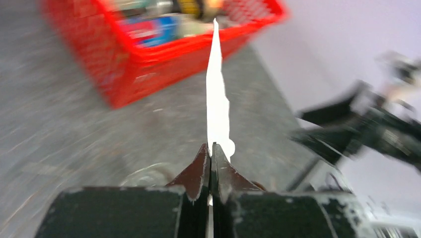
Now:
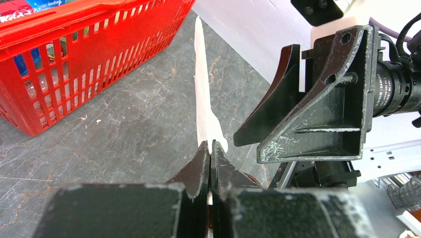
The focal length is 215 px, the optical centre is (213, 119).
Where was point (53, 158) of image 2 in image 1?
[122, 130]
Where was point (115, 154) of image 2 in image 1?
[164, 139]
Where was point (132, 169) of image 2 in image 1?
[173, 155]
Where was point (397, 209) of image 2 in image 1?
out of view
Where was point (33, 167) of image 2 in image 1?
[108, 132]
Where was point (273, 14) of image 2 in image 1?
[316, 58]
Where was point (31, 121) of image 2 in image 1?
[121, 99]
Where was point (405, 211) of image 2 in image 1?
out of view
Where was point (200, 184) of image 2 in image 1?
on the gripper
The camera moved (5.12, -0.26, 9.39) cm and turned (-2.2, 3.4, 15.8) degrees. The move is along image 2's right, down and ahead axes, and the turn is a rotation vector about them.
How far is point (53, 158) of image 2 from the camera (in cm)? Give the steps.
In image 1: (122, 130)
Lens distortion: small
With the camera's turn undone = (122, 130) rotated by (2.2, -3.4, -15.8) degrees = (113, 149)
Parallax in x = 113 - 53 = 60 px
Pixels from centre = 113 - 213 = -100 px
Depth = (focal length × move right - pixels from centre × move ahead) / parallax = (215 × 5.12 - (-100) × 9.39) / 60 = (1100.8 - (-939)) / 60 = 2039.8 / 60 = 34.0 cm
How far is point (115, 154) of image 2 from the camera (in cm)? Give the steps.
In image 1: (164, 139)
Lens distortion: small
With the camera's turn undone = (164, 139) rotated by (2.2, -3.4, -15.8) degrees = (157, 145)
Parallax in x = 157 - 115 = 42 px
Pixels from centre = 157 - 213 = -56 px
Depth = (focal length × move right - pixels from centre × move ahead) / parallax = (215 × 5.12 - (-56) × 9.39) / 42 = (1100.8 - (-525.84)) / 42 = 1626.64 / 42 = 38.7 cm
